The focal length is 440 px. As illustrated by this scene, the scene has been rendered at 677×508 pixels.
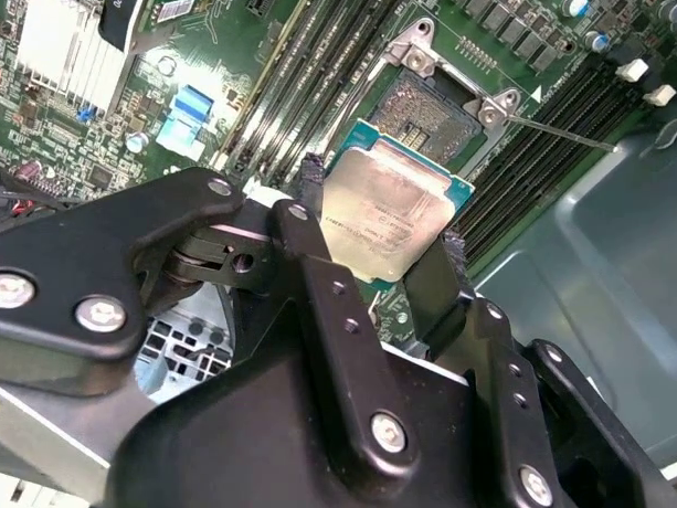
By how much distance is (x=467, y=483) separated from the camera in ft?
0.231

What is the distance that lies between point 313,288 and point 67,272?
0.040 m

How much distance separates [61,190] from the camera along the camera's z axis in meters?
0.251

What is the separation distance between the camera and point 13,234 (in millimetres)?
64

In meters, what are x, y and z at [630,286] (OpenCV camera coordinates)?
(0.124, 0.014, 0.185)

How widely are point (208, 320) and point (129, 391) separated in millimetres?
274

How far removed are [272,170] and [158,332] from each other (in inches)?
6.02

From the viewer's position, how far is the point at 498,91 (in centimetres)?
21.3

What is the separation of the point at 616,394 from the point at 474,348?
10.1cm

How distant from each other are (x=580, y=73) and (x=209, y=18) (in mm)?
176

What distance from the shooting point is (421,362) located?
0.304 ft

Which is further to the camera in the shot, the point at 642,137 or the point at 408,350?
the point at 408,350

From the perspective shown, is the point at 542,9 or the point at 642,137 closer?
the point at 542,9

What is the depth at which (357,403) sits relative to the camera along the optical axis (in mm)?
63

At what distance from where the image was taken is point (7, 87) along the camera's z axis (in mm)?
219

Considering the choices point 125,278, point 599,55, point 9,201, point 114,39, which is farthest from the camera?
point 9,201

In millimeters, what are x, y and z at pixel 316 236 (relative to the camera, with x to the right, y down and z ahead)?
(-5, -4, 105)

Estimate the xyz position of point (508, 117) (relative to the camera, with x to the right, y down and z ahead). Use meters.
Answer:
(0.085, -0.069, 0.219)

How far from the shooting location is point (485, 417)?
0.080m

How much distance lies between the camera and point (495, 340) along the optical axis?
0.102 metres

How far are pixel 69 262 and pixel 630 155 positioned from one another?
0.833ft

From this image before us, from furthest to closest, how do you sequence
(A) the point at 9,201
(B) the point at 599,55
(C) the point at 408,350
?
(C) the point at 408,350, (A) the point at 9,201, (B) the point at 599,55

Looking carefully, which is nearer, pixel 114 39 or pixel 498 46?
pixel 114 39
